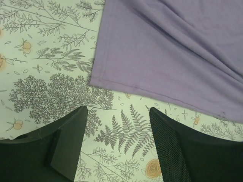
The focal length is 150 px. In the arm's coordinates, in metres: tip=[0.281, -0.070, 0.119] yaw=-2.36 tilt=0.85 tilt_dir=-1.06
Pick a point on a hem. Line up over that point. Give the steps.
Hem: at (137, 92)
Spot straight below the gripper: (99, 98)
Error right in the picture ≈ 0.069 m
Error up in the picture ≈ 0.011 m
Picture right, in the arm's axes = (cos(yaw), sin(yaw)) = (cos(-2.36), sin(-2.36)) = (-0.710, -0.704)
Picture up, in the arm's axes = (-sin(yaw), cos(yaw)) = (0.704, -0.710)
Move = error right · picture right + error up · picture up = 0.069 · (-0.710, -0.704) + 0.011 · (0.704, -0.710) = (-0.041, -0.056) m
Target = tip + move = (0.281, -0.070) + (-0.041, -0.056) = (0.240, -0.126) m
Distance to move = √((-0.041)² + (-0.056)²) = 0.069 m
Lined up before the move (within 0.02 m)? 0.069 ≥ 0.02, so no
